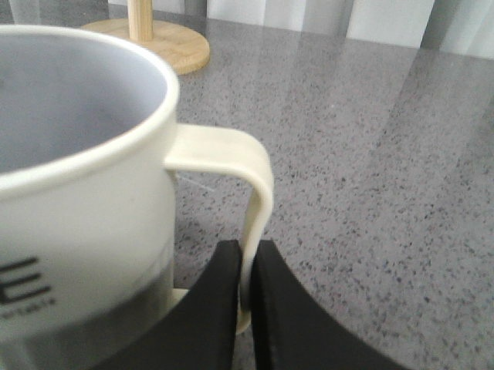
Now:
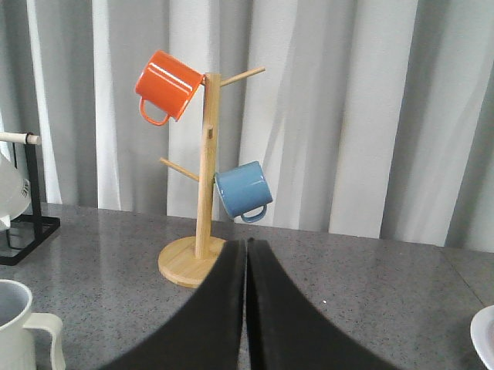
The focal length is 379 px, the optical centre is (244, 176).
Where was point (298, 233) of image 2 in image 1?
[300, 34]
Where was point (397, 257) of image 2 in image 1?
[446, 68]
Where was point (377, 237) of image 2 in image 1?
[416, 45]
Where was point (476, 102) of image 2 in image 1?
out of view
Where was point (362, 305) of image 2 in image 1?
[393, 114]
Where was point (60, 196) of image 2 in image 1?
out of view
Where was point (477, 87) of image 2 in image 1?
out of view
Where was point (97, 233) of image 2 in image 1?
out of view
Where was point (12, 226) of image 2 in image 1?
out of view
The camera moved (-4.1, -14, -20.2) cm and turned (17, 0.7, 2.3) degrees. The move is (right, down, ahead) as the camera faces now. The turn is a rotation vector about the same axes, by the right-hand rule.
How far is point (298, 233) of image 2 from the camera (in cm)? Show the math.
In image 1: (300, 34)
Lens distortion: small
With the camera's turn undone = (300, 34) rotated by (-17, -0.7, -2.3) degrees = (289, 151)
Shift in y = 151 - 233 = -82 px
Pixels from centre = 151 - 176 = -25 px
Depth = (focal length * move down - pixels from centre * move ahead) / shift = (379 * (-14) - (-25) * (-20.2)) / (-82) = (-5306 - 505) / (-82) = -5811 / (-82) = 70.9 cm
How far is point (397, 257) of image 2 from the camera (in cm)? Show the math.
In image 1: (446, 68)
Lens distortion: small
With the camera's turn undone = (446, 68) rotated by (-17, -0.7, -2.3) degrees = (430, 176)
Shift in y = 176 - 257 = -81 px
Pixels from centre = 176 - 176 = 0 px
Depth = (focal length * move down - pixels from centre * move ahead) / shift = (379 * (-14) - 0 * (-20.2)) / (-81) = (-5306 - 0) / (-81) = -5306 / (-81) = 65.5 cm
